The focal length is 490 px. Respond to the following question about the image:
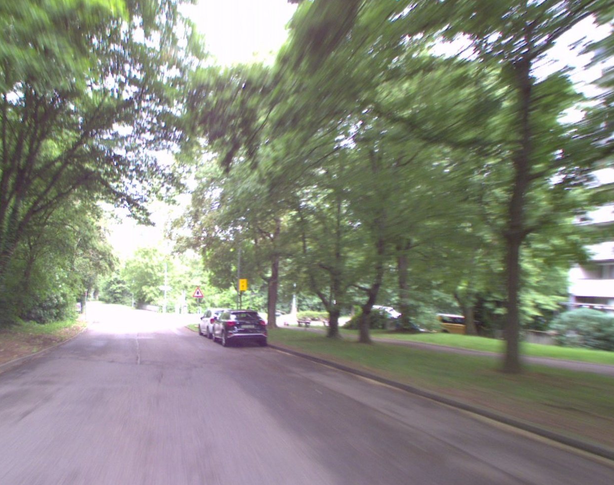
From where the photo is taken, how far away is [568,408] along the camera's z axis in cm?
776

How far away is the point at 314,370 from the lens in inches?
473

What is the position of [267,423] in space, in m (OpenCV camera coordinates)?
(-0.54, 2.37, 6.31)

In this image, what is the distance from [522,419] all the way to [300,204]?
59.4 feet

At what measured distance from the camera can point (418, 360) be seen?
14546 mm

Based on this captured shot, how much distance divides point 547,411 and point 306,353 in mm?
8735

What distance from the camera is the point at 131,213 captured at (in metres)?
20.3

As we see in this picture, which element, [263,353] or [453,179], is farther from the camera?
[263,353]

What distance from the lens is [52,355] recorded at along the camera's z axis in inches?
581

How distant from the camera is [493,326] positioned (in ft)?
133

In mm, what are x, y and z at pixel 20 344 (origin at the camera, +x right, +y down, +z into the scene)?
(-10238, 3513, 15322)

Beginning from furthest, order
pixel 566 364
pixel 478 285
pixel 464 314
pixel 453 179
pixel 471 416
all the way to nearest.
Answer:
1. pixel 464 314
2. pixel 478 285
3. pixel 566 364
4. pixel 453 179
5. pixel 471 416

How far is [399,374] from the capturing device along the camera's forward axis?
10673 millimetres

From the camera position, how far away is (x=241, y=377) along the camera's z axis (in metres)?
10.6

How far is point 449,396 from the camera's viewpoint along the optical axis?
26.9ft

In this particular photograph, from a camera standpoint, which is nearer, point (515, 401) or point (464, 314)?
point (515, 401)

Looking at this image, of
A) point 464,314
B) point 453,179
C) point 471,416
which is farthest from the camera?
point 464,314

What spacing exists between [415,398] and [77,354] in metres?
11.7

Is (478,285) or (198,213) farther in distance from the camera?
(198,213)

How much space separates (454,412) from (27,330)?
2051 cm

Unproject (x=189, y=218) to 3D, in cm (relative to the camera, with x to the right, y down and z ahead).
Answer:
(-807, -162, 3240)

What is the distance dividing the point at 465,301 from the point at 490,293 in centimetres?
155

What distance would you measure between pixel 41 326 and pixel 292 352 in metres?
15.8
